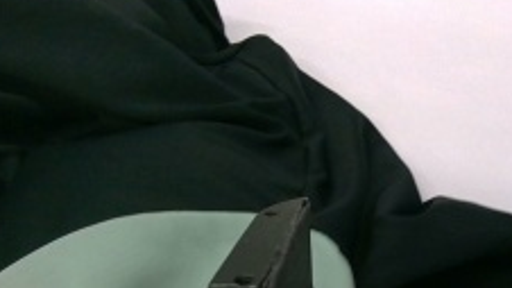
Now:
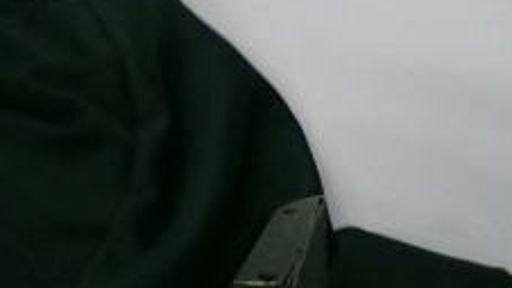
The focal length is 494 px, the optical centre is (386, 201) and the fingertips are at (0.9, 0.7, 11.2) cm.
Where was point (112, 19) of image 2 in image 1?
[276, 76]
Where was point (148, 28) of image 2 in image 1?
[297, 83]
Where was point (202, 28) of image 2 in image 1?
[319, 85]
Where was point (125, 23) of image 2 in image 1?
[286, 79]
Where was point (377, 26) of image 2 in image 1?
[432, 85]
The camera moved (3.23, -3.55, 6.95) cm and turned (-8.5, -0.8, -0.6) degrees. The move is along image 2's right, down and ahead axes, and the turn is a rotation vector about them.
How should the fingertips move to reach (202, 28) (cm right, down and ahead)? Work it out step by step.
Same point in image 1: (319, 85)
Lens distortion: small
With the camera's turn undone = (319, 85) rotated by (8.5, 0.8, 0.6) degrees = (325, 4)
Disparity in x = 325 - 202 = 123 px
Pixels from centre = 325 - 386 = -61 px
Depth = (focal length * move right - pixels from centre * move ahead) / disparity = (494 * 3.23 - (-61) * 6.95) / 123 = (1595.62 - (-423.95)) / 123 = 2019.57 / 123 = 16.4 cm
Right of the camera = (x - centre x) * depth / focal length = (202 - 386) * 16.4 / 494 = -6.1 cm
Down from the camera = (y - centre y) * depth / focal length = (28 - 201) * 16.4 / 494 = -5.7 cm
Offset = (right, down, depth) - fingertips = (-6.1, -5.7, 16.4) - (0.9, 0.7, 11.2) = (-7.0, -6.4, 5.2) cm
Between the fingers? no
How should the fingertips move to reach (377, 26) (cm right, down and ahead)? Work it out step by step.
Same point in image 1: (432, 85)
Lens distortion: small
With the camera's turn undone = (432, 85) rotated by (8.5, 0.8, 0.6) degrees = (443, 5)
Disparity in x = 443 - 377 = 66 px
Pixels from centre = 443 - 386 = 57 px
Depth = (focal length * move right - pixels from centre * move ahead) / disparity = (494 * 3.23 - 57 * 6.95) / 66 = (1595.62 - 396.15) / 66 = 1199.47 / 66 = 18.2 cm
Right of the camera = (x - centre x) * depth / focal length = (377 - 386) * 18.2 / 494 = -0.3 cm
Down from the camera = (y - centre y) * depth / focal length = (26 - 201) * 18.2 / 494 = -6.4 cm
Offset = (right, down, depth) - fingertips = (-0.3, -6.4, 18.2) - (0.9, 0.7, 11.2) = (-1.2, -7.1, 7.0) cm
Between the fingers? no
